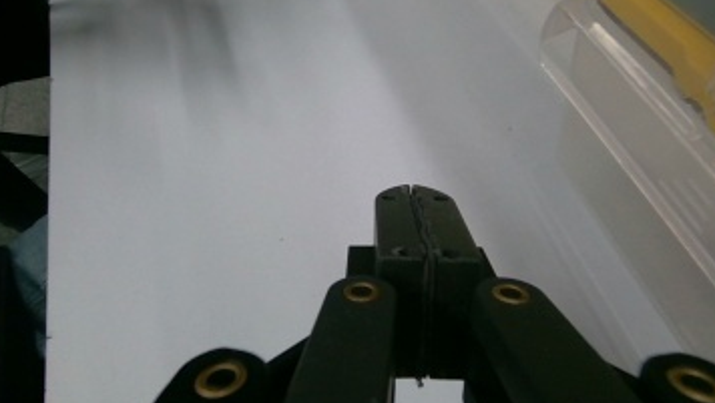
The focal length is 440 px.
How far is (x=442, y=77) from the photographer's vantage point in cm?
23.9

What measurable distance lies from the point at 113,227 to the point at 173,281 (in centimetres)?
5.9

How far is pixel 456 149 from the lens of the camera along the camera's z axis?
21.7 cm

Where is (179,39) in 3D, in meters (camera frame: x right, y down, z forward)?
(-0.129, -0.118, 0.314)

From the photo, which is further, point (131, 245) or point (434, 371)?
point (131, 245)

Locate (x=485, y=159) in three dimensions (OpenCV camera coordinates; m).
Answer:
(0.062, -0.021, 0.210)

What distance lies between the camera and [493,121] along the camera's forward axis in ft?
0.715

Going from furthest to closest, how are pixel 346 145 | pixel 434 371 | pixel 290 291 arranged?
pixel 346 145 > pixel 290 291 > pixel 434 371

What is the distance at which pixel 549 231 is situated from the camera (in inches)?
7.36

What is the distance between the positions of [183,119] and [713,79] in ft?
0.903

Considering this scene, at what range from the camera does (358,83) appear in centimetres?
25.2

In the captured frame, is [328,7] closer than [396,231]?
No

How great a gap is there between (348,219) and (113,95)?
0.678 ft

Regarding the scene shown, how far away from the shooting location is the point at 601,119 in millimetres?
204

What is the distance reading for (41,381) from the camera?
325 mm

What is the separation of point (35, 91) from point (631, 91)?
1522mm

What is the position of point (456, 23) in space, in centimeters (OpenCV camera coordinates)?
(5.9, -10.6, 25.4)

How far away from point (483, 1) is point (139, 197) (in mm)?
235

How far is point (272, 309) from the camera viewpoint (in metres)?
0.204

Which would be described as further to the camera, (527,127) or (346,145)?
(346,145)

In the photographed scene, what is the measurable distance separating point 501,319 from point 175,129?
256 mm

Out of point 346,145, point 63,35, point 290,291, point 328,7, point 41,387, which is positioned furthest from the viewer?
point 63,35

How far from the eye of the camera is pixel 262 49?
287mm
